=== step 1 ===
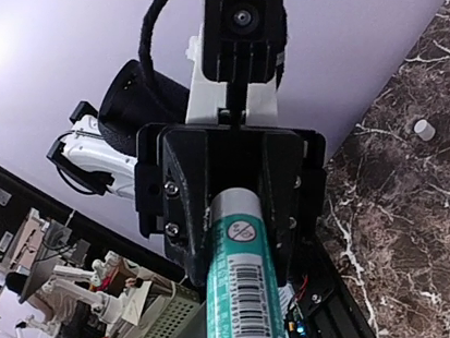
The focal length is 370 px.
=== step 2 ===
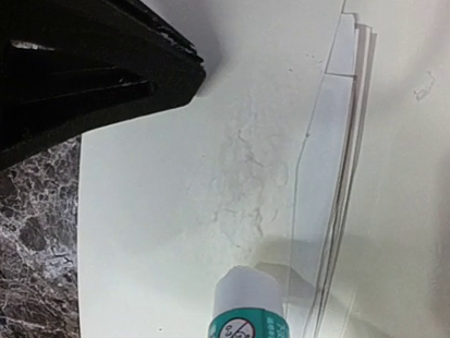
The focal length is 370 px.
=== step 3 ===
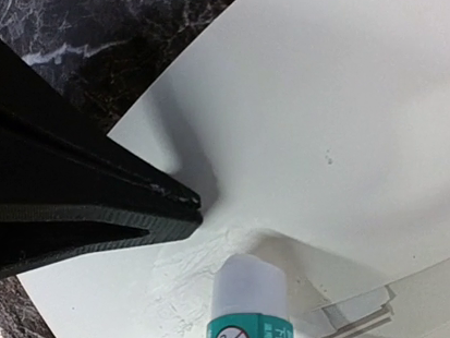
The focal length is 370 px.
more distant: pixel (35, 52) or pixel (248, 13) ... pixel (35, 52)
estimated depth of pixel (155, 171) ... 10 cm
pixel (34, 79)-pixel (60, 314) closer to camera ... pixel (34, 79)
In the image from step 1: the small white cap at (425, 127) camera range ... 47 cm
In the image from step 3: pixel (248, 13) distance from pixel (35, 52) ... 10 cm
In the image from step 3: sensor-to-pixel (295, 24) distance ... 9 cm
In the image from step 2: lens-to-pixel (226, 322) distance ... 9 cm
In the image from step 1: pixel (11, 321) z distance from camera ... 317 cm
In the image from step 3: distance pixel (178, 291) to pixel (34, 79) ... 8 cm
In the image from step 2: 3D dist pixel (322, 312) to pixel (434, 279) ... 4 cm
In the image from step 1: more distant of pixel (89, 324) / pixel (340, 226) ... pixel (89, 324)
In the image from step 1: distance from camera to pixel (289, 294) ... 58 cm
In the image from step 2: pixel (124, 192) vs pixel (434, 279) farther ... pixel (124, 192)
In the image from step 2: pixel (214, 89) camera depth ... 12 cm
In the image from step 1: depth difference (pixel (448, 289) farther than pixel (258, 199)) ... 19 cm
